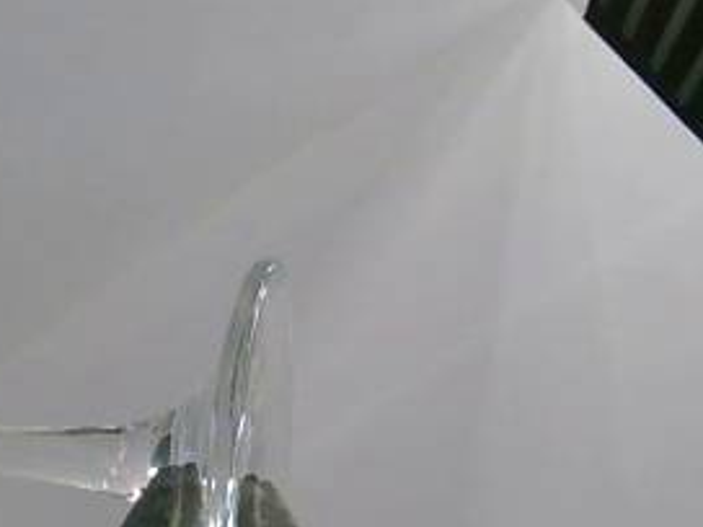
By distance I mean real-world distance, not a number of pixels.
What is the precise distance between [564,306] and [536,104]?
0.190 m

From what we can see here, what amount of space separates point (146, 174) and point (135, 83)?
0.130 metres

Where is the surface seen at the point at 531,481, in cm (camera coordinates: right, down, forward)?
(14.2, 17.4, 81.4)

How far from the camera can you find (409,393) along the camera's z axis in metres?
0.858

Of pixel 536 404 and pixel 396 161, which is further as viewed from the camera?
pixel 396 161

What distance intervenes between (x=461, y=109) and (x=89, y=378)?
1.375 ft

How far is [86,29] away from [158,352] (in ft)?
1.207

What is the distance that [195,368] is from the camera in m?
0.907

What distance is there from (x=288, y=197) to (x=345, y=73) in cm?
12.6

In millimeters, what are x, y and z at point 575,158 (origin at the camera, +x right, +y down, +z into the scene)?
(188, -87, 908)

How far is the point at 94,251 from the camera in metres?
0.885

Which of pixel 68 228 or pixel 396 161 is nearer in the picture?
pixel 68 228

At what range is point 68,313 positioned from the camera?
3.103 feet

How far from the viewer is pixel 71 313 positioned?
946mm

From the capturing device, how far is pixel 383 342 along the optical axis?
880 mm

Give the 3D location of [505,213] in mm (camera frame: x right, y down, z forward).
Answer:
(130, -41, 902)

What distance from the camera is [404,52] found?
3.051 ft

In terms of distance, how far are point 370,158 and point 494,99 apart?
12.1 cm

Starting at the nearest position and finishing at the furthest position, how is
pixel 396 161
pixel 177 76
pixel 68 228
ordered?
pixel 177 76
pixel 68 228
pixel 396 161

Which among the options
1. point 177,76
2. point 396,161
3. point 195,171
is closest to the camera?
point 177,76

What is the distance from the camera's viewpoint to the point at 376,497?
0.833m

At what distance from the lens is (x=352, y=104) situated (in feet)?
3.122
